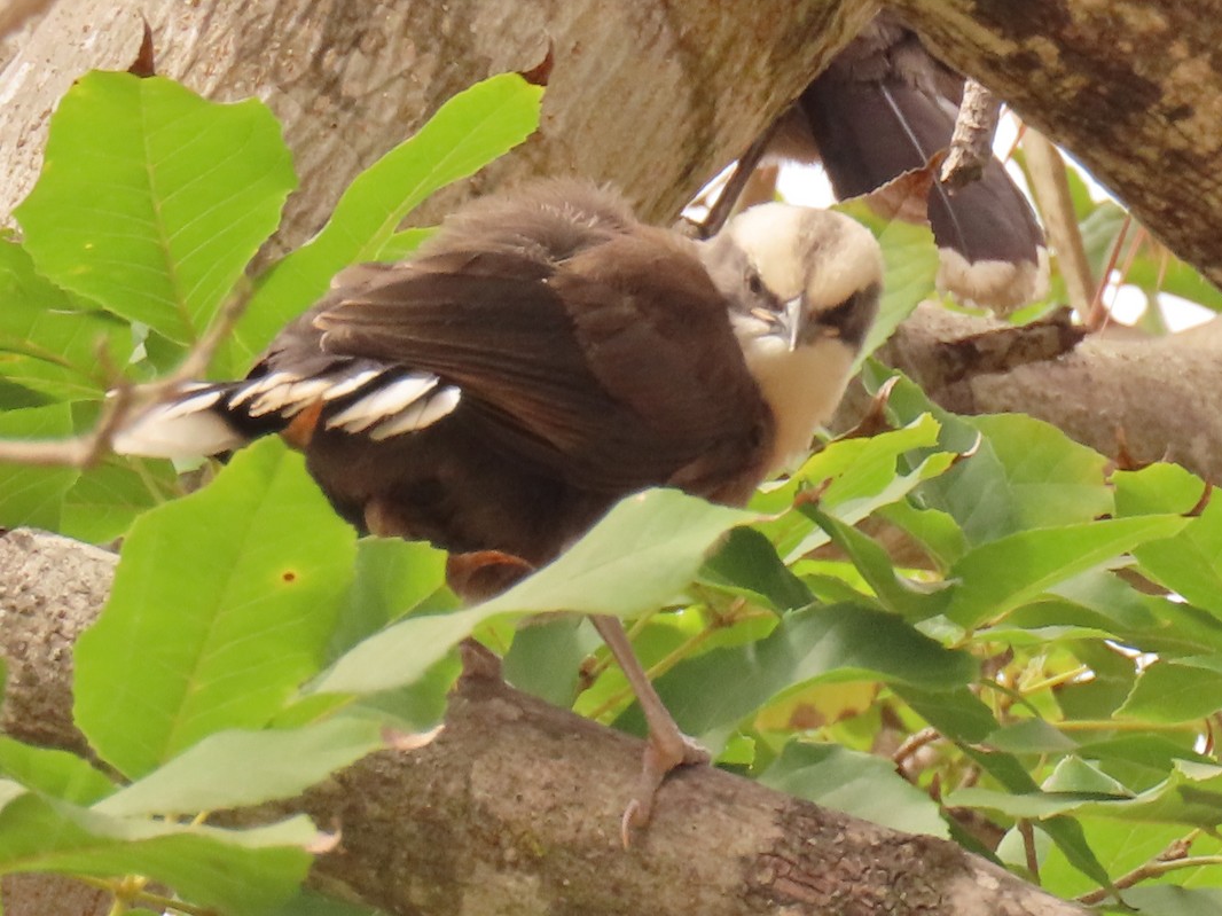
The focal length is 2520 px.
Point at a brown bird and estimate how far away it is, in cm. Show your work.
Position in the image: (550, 384)
Opposite edges: (122, 451), (869, 323)
Span in pixels = √((869 - 122)² + (451 - 323)²) = 758 px
True span ≈ 21.6 cm
Depth = focal length · true span / span in pixels = 2520 · 21.6 / 758 = 71.8 cm
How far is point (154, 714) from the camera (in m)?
0.522
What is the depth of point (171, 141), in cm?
63.3
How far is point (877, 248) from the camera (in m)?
0.773
